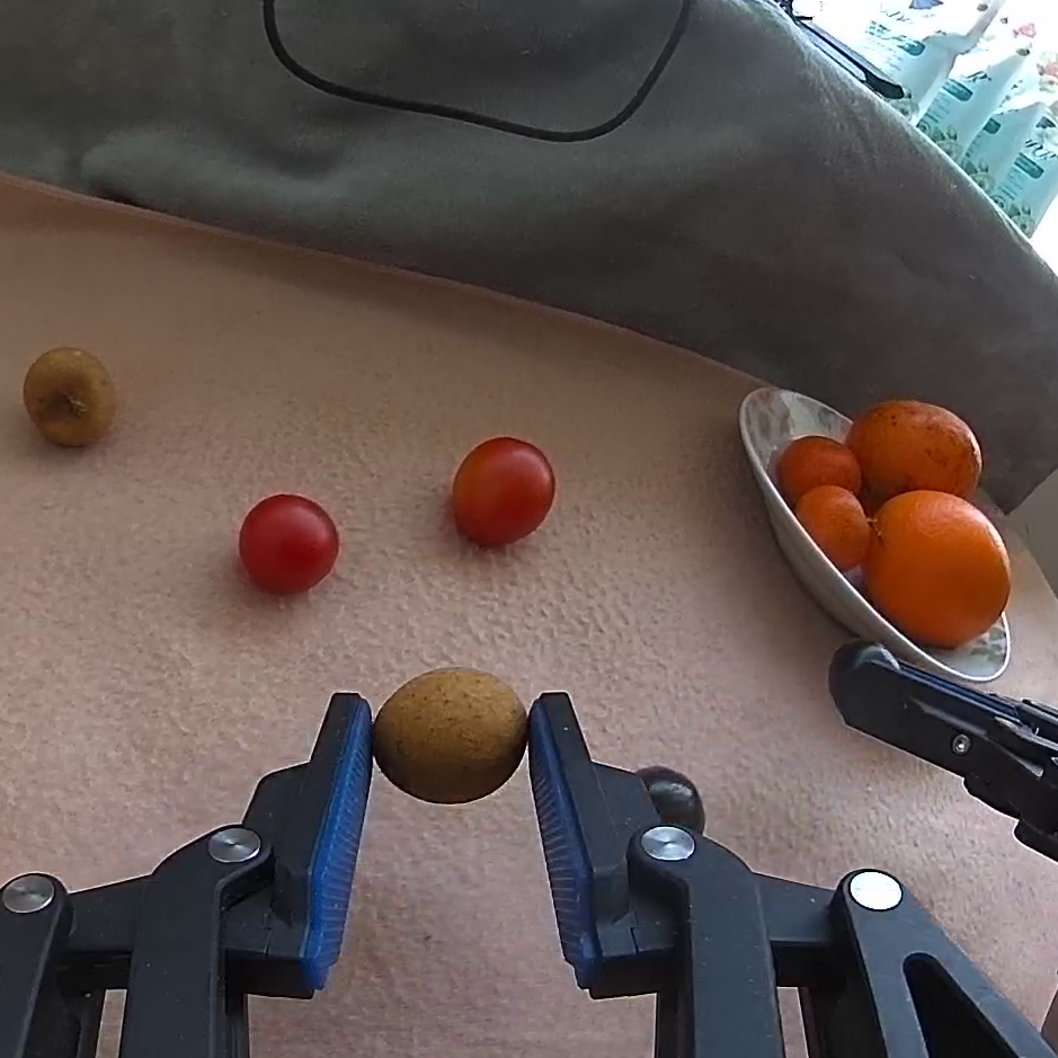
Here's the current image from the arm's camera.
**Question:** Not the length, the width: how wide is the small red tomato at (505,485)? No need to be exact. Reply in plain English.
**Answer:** Something like 0.03 meters.

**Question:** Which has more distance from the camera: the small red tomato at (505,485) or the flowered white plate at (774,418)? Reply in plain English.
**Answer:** That's the flowered white plate.

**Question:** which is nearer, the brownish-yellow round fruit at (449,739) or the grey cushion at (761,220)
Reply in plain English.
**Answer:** The brownish-yellow round fruit sits closer.

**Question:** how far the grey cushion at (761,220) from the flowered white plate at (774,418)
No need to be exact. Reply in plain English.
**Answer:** They're about 0.10 meters apart.

